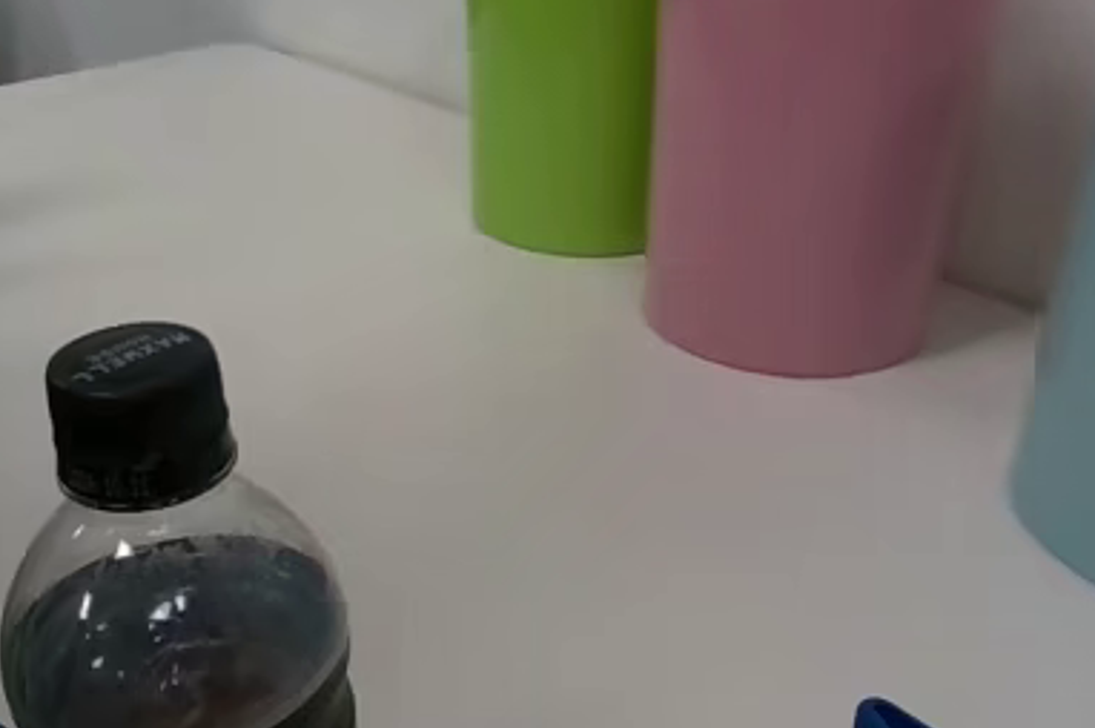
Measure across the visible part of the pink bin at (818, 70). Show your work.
Physical span ~ 14.2 cm
Edges: (657, 109), (969, 121)
Apparent span = sqrt((969 - 657)**2 + (121 - 109)**2) = 312 px
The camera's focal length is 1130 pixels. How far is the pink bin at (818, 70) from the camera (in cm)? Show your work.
Distance from the camera = focal length * physical span / apparent span = 1130 * 14.2 / 312 = 51.4 cm
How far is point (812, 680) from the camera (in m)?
0.38
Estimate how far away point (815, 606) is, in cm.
41.3
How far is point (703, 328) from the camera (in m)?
0.57
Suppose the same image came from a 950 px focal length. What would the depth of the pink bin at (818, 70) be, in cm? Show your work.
Distance from the camera = focal length * physical span / apparent span = 950 * 14.2 / 312 = 43.2 cm
